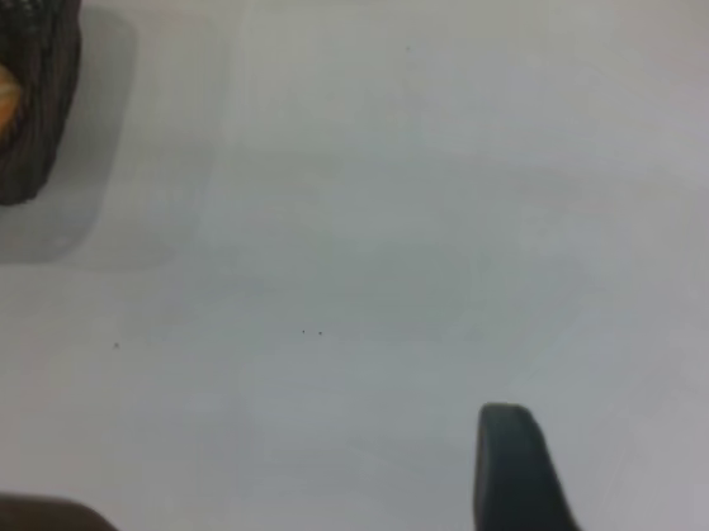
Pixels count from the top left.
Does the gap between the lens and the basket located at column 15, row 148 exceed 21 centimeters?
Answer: Yes
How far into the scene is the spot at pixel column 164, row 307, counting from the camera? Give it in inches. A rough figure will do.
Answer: 18
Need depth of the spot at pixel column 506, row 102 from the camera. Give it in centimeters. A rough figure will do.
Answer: 53
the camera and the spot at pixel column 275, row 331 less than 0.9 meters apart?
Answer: Yes
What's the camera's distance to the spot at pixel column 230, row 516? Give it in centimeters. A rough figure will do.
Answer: 40
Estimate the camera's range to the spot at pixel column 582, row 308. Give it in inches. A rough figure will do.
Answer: 18
